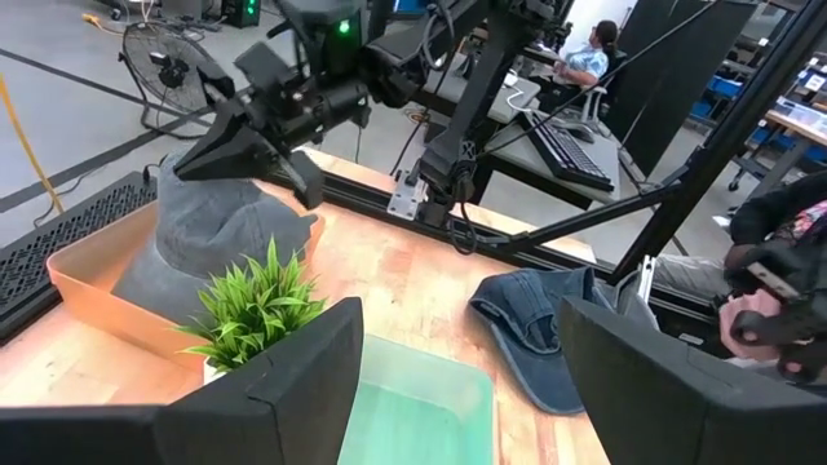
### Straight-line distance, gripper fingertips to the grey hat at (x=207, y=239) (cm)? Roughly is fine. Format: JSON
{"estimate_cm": 40}

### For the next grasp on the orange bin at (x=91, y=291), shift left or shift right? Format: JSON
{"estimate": "left"}

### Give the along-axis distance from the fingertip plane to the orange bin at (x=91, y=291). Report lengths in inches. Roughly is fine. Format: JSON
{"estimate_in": 10}

